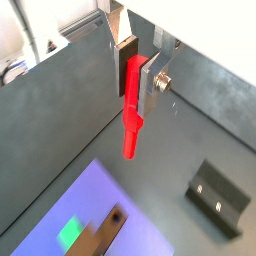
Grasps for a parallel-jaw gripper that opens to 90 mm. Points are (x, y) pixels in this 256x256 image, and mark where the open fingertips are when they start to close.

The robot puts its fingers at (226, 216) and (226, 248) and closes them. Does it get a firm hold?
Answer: Yes

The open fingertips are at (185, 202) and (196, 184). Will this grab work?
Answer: No

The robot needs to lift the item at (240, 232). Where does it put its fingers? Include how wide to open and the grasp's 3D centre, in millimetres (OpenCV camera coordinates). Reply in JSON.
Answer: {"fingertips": [[204, 225], [216, 205]], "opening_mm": 51, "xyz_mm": [201, 152, 364]}

